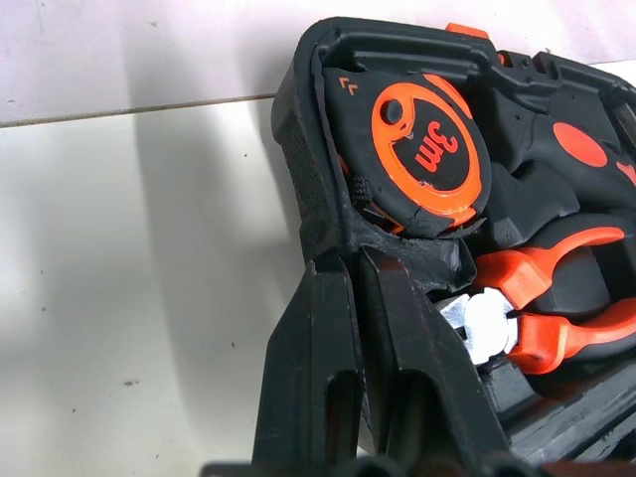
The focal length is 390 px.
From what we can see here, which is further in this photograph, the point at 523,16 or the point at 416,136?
the point at 523,16

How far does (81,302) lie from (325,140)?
0.251 feet

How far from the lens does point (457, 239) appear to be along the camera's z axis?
0.120 m

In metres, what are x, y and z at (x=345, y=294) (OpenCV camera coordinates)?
(0.005, 0.010, 0.073)

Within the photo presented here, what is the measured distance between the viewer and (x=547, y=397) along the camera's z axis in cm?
11.8

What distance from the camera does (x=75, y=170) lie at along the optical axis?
0.110m

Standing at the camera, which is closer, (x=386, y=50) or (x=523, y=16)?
(x=386, y=50)

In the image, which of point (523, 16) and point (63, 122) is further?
point (523, 16)

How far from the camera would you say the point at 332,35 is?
0.383ft

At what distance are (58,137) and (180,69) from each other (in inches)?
1.63

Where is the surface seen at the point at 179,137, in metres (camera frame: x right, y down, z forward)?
(-0.044, -0.032, 0.125)

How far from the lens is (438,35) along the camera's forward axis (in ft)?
0.458

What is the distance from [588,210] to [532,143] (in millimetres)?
44

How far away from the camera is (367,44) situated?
0.124 meters

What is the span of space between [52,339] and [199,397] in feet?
0.130

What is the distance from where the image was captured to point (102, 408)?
0.318 feet

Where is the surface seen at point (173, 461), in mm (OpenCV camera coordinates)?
(-37, 57, 99)

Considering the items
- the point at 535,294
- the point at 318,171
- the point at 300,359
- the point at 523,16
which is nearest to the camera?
the point at 300,359

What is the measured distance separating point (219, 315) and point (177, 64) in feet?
0.263

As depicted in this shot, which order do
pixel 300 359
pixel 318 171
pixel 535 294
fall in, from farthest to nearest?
pixel 535 294, pixel 318 171, pixel 300 359

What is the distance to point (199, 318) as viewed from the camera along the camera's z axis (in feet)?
0.364

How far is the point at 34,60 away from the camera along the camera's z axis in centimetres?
11.0
